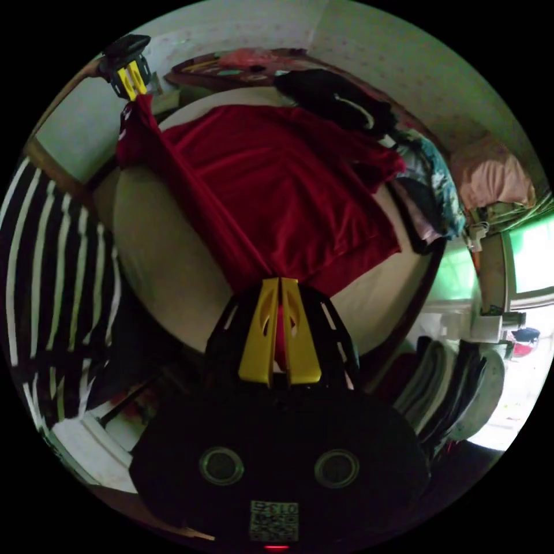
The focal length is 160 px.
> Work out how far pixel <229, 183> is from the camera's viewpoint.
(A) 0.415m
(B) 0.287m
B
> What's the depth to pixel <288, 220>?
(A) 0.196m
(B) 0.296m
B
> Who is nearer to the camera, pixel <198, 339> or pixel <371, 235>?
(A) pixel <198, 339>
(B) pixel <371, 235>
A
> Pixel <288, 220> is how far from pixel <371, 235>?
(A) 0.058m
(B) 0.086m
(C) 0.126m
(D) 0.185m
D
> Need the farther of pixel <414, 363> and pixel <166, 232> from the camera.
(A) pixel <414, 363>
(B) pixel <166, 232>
B
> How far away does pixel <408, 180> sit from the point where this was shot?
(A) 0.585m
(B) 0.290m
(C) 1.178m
B
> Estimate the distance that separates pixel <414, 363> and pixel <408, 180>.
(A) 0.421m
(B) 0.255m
A
